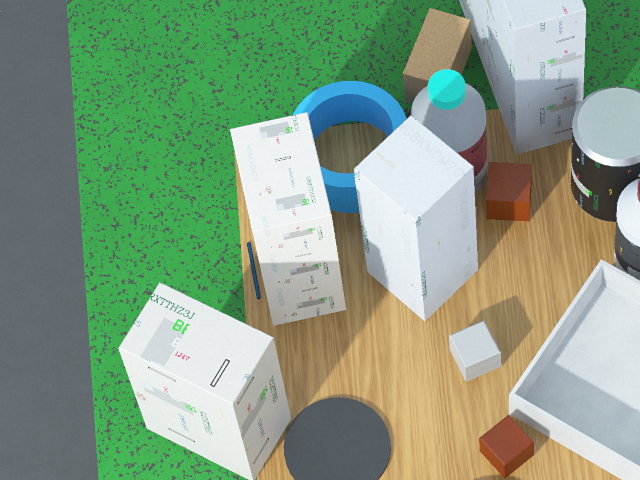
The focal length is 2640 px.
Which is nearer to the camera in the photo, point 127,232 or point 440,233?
point 440,233

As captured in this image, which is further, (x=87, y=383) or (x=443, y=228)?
(x=87, y=383)

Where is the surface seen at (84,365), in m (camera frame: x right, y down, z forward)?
(-0.273, 0.146, 3.057)

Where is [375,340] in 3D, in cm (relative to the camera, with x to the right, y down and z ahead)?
(4.6, 8.3, 218.3)

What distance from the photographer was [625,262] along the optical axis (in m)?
2.164

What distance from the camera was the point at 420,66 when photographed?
2.236 metres

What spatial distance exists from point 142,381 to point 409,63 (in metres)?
0.383

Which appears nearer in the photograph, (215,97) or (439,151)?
(439,151)

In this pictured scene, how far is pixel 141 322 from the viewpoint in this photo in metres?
2.022

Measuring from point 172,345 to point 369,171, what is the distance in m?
0.203

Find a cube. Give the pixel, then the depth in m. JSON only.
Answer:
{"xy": [506, 446], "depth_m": 2.100}

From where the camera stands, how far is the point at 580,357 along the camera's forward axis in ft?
7.085

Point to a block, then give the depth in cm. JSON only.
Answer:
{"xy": [509, 191], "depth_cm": 219.4}

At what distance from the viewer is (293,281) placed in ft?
6.980

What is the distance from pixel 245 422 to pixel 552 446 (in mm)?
263

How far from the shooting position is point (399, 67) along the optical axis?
7.529 feet

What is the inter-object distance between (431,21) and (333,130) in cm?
12.6

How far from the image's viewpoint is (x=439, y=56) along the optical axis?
223.9 centimetres

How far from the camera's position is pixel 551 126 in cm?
222.0
